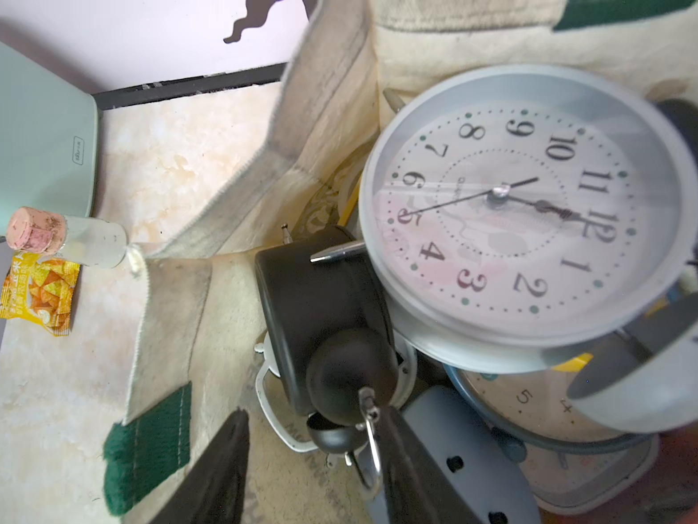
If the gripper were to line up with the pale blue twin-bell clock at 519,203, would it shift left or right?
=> Right.
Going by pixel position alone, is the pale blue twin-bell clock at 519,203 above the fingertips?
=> Yes.
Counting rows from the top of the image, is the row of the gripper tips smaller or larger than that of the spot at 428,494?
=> Smaller.
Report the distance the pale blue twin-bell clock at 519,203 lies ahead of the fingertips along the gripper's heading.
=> 0.042 m.
